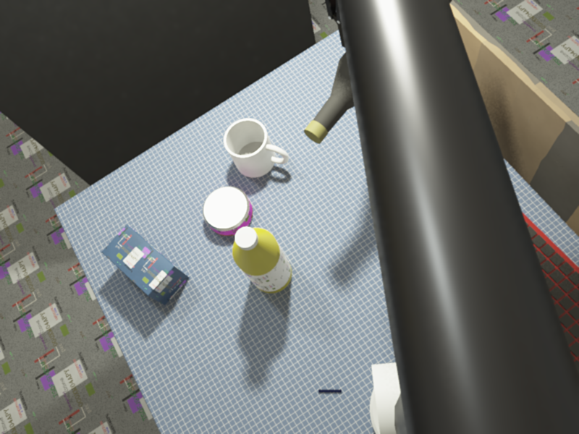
<question>Does the bottle at <261, 259> appear deeper in the image than the can at <227, 210>? Yes or no?</question>
<answer>no</answer>
<question>Estimate how far from the lens the box at <145, 265> is. In m, please.</question>
<answer>The box at <145, 265> sits 0.88m from the camera.</answer>
<question>Please report the distance between the lens and the mug at <247, 143>. In m, please.</question>
<answer>The image puts the mug at <247, 143> at a depth of 1.02m.</answer>
<question>Can you tell how far point <360, 377> is from the camera, in m?</question>
<answer>Point <360, 377> has a depth from the camera of 0.84m.</answer>
<question>How far away does point <80, 350> sit from the point where this was shot, in m?</question>
<answer>In camera coordinates, point <80, 350> has a depth of 1.85m.</answer>
<question>Could you estimate how far point <378, 35> is from the camera, in m?</question>
<answer>From the look of it, point <378, 35> is 0.36m from the camera.</answer>
<question>If you stretched a string from the mug at <247, 143> straight to the bottle at <261, 259>, how long would it be, in m?</question>
<answer>The actual distance between the mug at <247, 143> and the bottle at <261, 259> is close to 0.32m.</answer>
